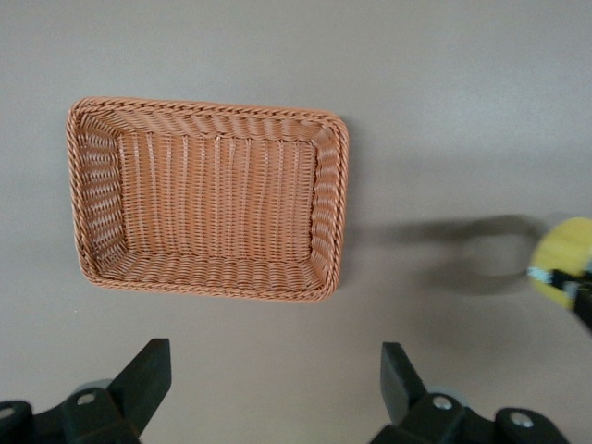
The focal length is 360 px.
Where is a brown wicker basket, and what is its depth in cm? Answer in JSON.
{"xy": [338, 213], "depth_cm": 45.3}
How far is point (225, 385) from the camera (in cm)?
57.9
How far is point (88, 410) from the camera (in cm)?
10.1
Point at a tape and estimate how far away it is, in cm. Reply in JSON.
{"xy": [566, 264], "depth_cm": 34.7}
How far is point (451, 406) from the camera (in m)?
0.10
